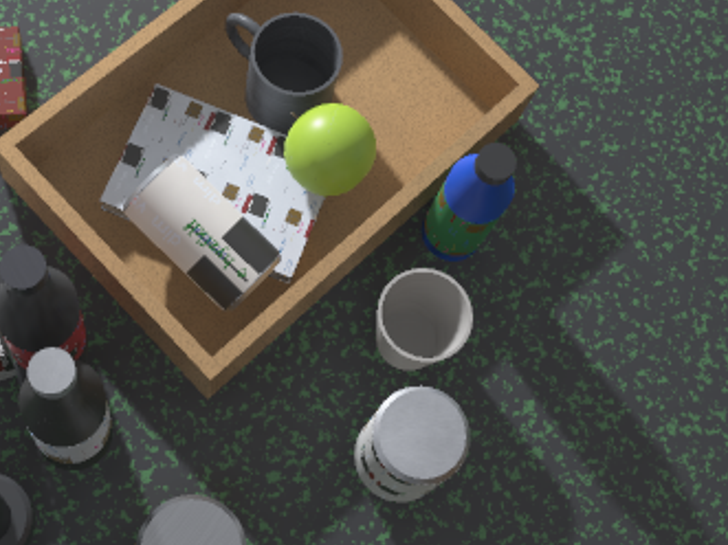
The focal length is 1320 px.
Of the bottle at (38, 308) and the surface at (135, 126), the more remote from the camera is the surface at (135, 126).
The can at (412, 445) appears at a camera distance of 0.985 meters.
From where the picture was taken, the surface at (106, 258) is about 1.029 meters away.
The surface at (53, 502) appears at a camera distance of 1.044 meters.
